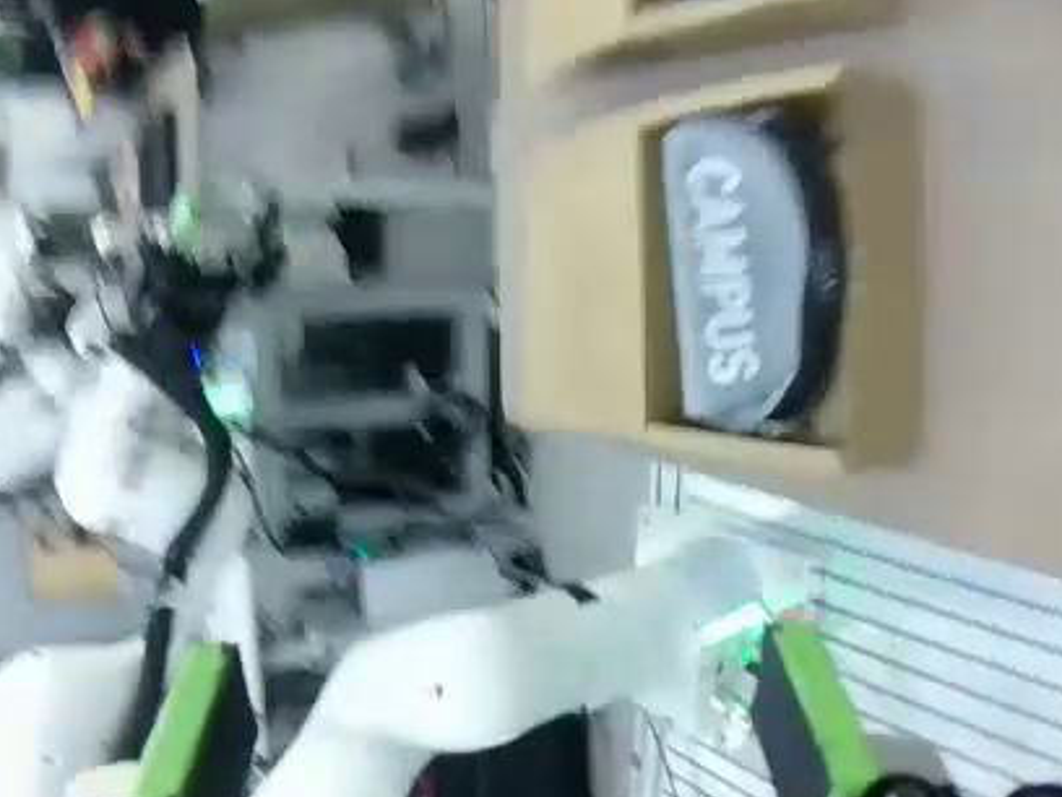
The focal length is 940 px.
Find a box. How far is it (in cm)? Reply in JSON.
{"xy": [597, 313], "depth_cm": 71.2}
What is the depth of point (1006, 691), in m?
0.636
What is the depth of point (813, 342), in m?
0.590
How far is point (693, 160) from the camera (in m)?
0.598
